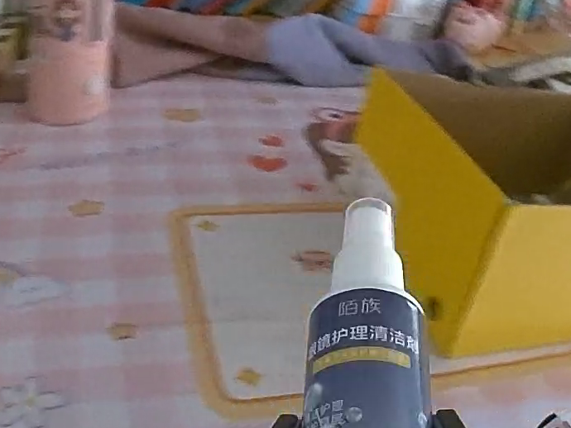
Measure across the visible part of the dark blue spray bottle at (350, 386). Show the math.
Actual size ≈ 2.8 cm
Endpoints: (305, 384), (430, 391)
Size in pixels = sqrt((430 - 305)^2 + (391 - 384)^2) = 125 px
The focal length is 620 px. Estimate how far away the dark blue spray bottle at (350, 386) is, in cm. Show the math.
Distance = focal length * actual size / size in pixels = 620 * 2.8 / 125 = 13.9 cm
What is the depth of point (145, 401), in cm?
32.1
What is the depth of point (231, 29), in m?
0.697
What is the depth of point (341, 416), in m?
0.126
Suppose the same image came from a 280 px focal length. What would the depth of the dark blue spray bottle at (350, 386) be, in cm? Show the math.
Distance = focal length * actual size / size in pixels = 280 * 2.8 / 125 = 6.3 cm
